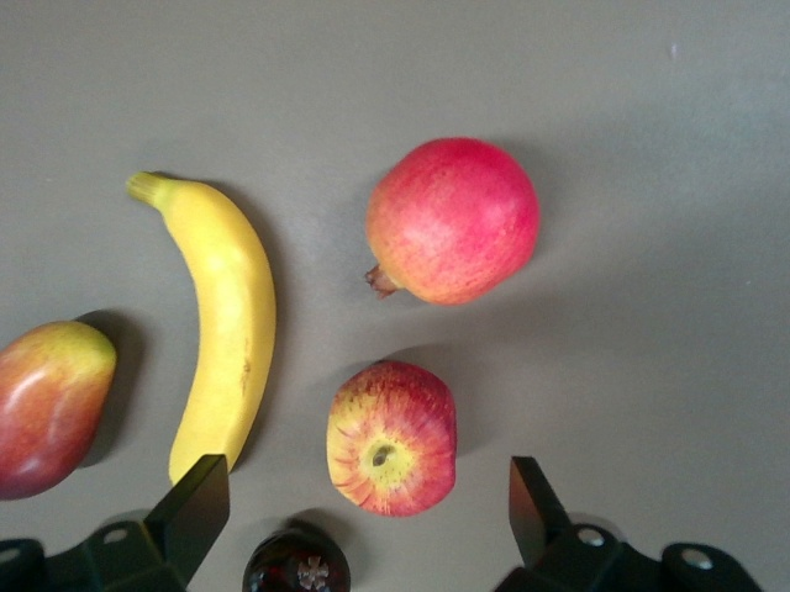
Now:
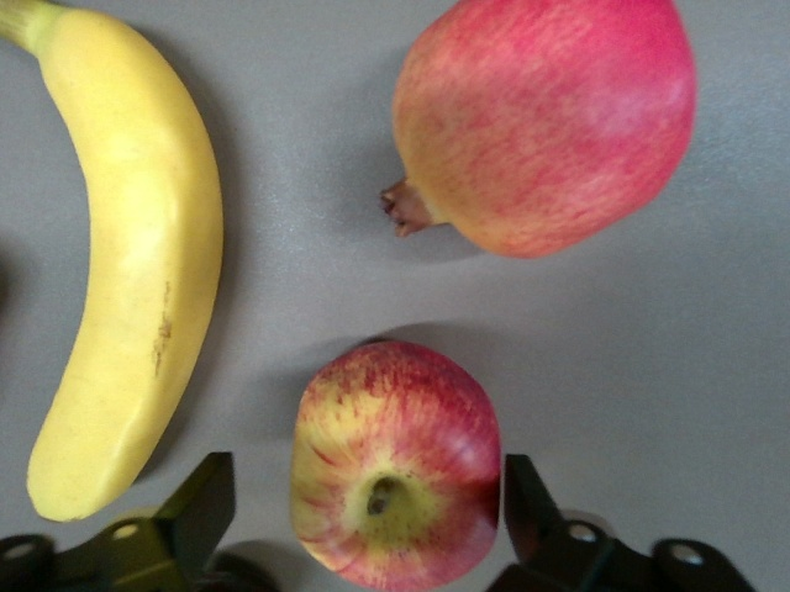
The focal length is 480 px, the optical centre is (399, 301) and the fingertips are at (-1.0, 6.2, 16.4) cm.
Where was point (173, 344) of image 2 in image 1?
[252, 375]
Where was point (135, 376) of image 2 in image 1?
[231, 397]
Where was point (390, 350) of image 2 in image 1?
[384, 368]
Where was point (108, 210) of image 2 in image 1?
[208, 299]
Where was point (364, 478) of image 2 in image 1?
[369, 444]
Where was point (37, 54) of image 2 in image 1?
[161, 211]
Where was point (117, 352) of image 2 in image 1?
[220, 383]
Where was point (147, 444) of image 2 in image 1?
[240, 439]
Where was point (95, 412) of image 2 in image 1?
[208, 421]
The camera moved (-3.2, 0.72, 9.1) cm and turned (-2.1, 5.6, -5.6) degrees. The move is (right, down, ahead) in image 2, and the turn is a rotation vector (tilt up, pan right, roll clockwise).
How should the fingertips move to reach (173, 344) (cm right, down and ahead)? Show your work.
Same point in image 1: (252, 375)
Lens distortion: small
Without the rotation = (252, 375) rotated by (2.1, -5.6, 5.6) degrees = (194, 342)
Shift in x = 194 - 173 = 21 px
Pixels from centre = 194 - 399 = -205 px
Depth = (focal length * move right - pixels from centre * move ahead) / shift = (480 * (-3.2) - (-205) * 9.1) / 21 = (-1536 - (-1865.5)) / 21 = 329.5 / 21 = 15.7 cm
Right of the camera = (x - centre x) * depth / focal length = (173 - 399) * 15.7 / 480 = -7.4 cm
Down from the camera = (y - centre y) * depth / focal length = (344 - 301) * 15.7 / 480 = 1.4 cm
From the fingertips = (right, down, depth) - fingertips = (-7.4, 1.4, 15.7) - (-1.0, 6.2, 16.4) = (-6.4, -4.8, -0.7) cm
Between the fingers? no
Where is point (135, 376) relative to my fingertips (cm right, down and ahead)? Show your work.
Same point in image 1: (231, 397)
Lens distortion: small
Without the rotation = (231, 397) rotated by (2.1, -5.6, 5.6) degrees = (169, 363)
Shift in x = 169 - 135 = 34 px
Pixels from centre = 169 - 399 = -230 px
Depth = (focal length * move right - pixels from centre * move ahead) / shift = (480 * (-3.2) - (-230) * 9.1) / 34 = (-1536 - (-2093)) / 34 = 557 / 34 = 16.4 cm
Right of the camera = (x - centre x) * depth / focal length = (135 - 399) * 16.4 / 480 = -9.0 cm
Down from the camera = (y - centre y) * depth / focal length = (376 - 301) * 16.4 / 480 = 2.6 cm
From the fingertips = (right, down, depth) - fingertips = (-9.0, 2.6, 16.4) - (-1.0, 6.2, 16.4) = (-8.0, -3.6, 0.0) cm
Between the fingers? no
